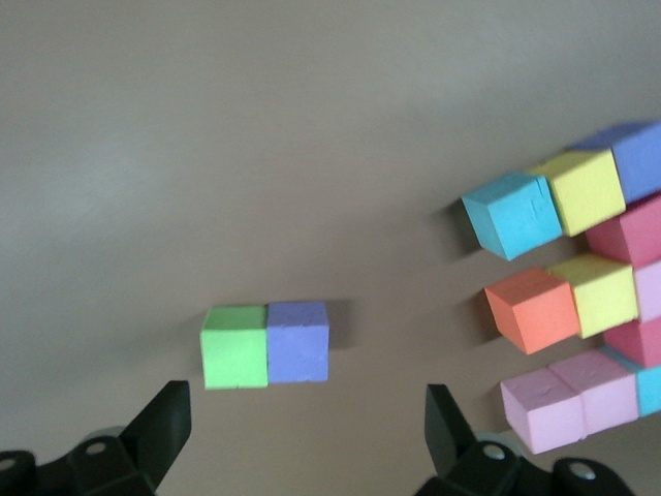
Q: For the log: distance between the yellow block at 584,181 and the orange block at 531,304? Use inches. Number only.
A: 5.0
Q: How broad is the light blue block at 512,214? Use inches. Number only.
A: 3.1
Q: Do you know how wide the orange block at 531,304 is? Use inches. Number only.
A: 3.4
